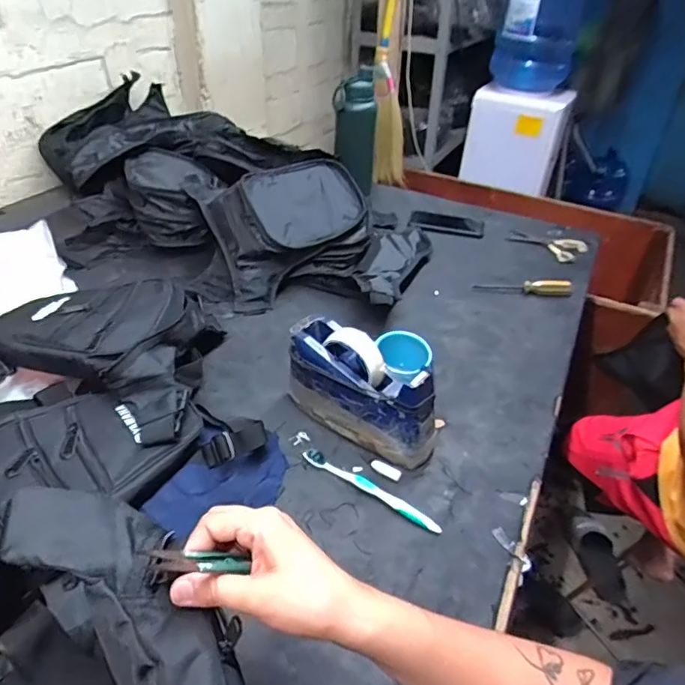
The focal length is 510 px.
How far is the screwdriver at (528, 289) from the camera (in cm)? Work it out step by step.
Edge pixels: (472, 288), (573, 288)
Actual size across the line of sight ≈ 18.5 cm
Size in pixels = 573 - 472 = 101 px
Depth = focal length * actual size / size in pixels = 510 * 18.5 / 101 = 93.4 cm
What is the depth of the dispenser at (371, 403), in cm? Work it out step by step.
Edge pixels: (290, 358), (437, 430)
Actual size across the line of sight ≈ 20.4 cm
Size in pixels = sqrt((437 - 290)^2 + (430 - 358)^2) = 164 px
Depth = focal length * actual size / size in pixels = 510 * 20.4 / 164 = 63.4 cm
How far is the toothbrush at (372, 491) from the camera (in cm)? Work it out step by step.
Edge pixels: (303, 451), (442, 530)
Actual size across the line of sight ≈ 18.2 cm
Size in pixels = sqrt((442 - 303)^2 + (530 - 451)^2) = 160 px
Depth = focal length * actual size / size in pixels = 510 * 18.2 / 160 = 58.0 cm
